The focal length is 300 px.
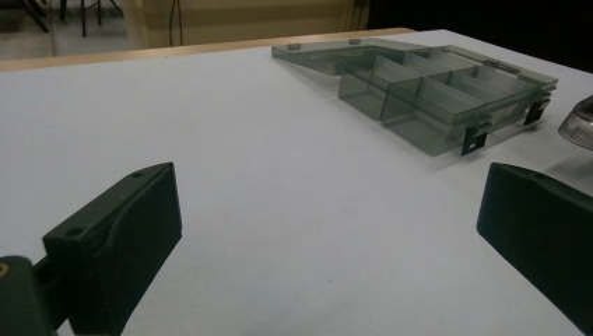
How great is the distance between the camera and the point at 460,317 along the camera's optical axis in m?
0.143

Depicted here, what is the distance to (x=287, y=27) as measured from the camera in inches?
66.94

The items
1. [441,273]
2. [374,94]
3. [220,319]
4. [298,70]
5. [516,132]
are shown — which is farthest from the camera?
[298,70]

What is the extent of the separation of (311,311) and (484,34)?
131.0 centimetres

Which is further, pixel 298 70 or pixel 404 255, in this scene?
pixel 298 70

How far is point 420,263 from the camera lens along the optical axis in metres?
0.166

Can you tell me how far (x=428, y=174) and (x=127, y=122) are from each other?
0.809 ft

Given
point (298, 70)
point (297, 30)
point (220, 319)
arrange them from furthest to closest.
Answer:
point (297, 30) → point (298, 70) → point (220, 319)

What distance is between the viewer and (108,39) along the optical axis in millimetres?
2510

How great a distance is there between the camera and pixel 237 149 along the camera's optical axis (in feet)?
0.773

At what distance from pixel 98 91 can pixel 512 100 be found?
1.261 ft

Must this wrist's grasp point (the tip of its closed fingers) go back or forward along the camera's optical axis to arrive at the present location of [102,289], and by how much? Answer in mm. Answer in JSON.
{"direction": "back", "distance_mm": 49}

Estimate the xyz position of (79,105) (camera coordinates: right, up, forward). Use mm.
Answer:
(-191, 55, 265)

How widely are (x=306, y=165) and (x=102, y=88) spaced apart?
222 millimetres

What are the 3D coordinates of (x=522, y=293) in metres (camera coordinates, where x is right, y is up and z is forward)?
(0.118, -0.065, 0.157)

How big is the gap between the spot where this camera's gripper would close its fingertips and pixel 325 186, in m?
0.100

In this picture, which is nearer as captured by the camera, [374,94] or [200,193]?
[200,193]

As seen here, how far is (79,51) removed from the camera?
7.448ft

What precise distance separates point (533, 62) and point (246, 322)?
632mm

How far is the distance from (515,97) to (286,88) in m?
0.220

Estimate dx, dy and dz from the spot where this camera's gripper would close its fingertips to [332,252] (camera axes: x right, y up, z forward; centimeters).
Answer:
(1.0, -4.4, 5.5)

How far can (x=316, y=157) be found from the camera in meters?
0.237

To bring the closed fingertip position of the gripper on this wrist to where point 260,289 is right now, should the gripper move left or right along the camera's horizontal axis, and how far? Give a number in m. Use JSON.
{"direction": "left", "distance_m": 0.027}

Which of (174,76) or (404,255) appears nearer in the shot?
(404,255)

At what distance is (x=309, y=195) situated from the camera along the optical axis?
0.662ft

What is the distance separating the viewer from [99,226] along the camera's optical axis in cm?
6.3

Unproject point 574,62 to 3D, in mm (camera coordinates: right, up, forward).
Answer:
(835, 318, 908)
